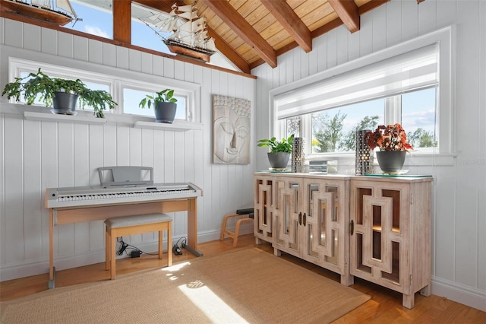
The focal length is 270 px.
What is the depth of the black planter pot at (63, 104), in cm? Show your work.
Edges: (52, 99), (77, 99)
True size ≈ 23.5 cm
Size in pixels = 77 - 52 = 25 px
Distance = focal length · true size / size in pixels = 270 · 23.5 / 25 = 253.8 cm
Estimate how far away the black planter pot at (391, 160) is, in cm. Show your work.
Edges: (376, 157), (405, 157)
True size ≈ 23.3 cm
Size in pixels = 405 - 376 = 29 px
Distance = focal length · true size / size in pixels = 270 · 23.3 / 29 = 216.9 cm
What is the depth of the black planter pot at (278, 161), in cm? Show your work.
Edges: (267, 156), (290, 156)
True size ≈ 27.9 cm
Size in pixels = 290 - 267 = 23 px
Distance = focal length · true size / size in pixels = 270 · 27.9 / 23 = 327.5 cm
